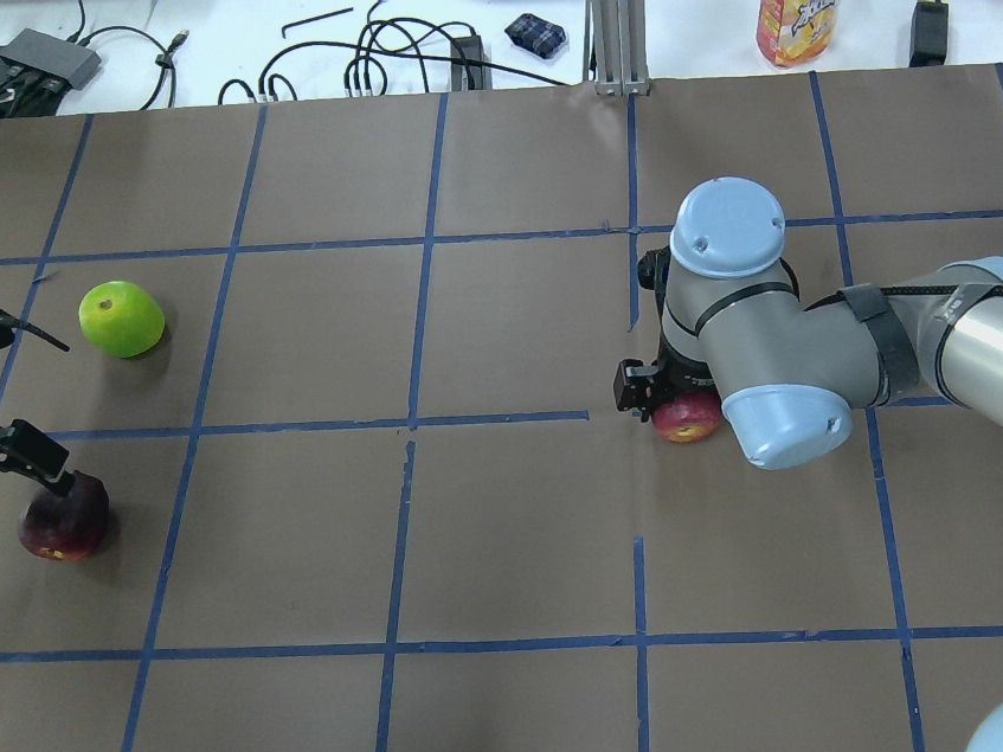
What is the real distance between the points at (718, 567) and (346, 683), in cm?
37.1
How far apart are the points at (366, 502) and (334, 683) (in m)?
0.182
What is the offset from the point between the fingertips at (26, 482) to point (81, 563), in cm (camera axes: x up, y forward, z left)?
-8.5, 4.4, -2.4
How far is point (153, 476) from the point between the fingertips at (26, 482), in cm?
11.3
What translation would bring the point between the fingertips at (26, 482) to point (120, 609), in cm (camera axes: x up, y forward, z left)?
-12.9, 3.0, -7.2
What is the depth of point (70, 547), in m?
0.813
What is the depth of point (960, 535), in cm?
80.9
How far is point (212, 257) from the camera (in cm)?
99.9
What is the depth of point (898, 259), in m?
0.946
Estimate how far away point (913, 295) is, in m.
0.553
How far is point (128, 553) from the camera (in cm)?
85.2
